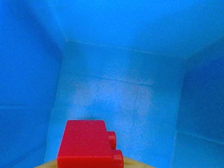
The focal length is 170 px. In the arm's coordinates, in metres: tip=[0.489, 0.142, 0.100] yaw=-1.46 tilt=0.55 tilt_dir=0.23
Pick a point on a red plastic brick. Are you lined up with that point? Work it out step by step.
Red plastic brick: at (86, 163)
Spot straight below the gripper: (90, 164)
Offset right in the image ≈ 0.001 m
Offset up in the image ≈ 0.010 m
Image right, in the arm's axes = (cos(yaw), sin(yaw)) = (cos(-1.46), sin(-1.46)) = (0.111, -0.994)
Image up, in the arm's axes = (-sin(yaw), cos(yaw)) = (0.994, 0.111)
Move = offset right × image right + offset up × image up = 0.001 × (0.111, -0.994) + 0.010 × (0.994, 0.111) = (0.010, 0.000) m
Goal = tip + move = (0.489, 0.142) + (0.010, 0.000) = (0.499, 0.142) m
Length of the move = √(0.010² + 0.000²) = 0.010 m
Lined up (within 0.02 m)? 0.010 < 0.02, so yes
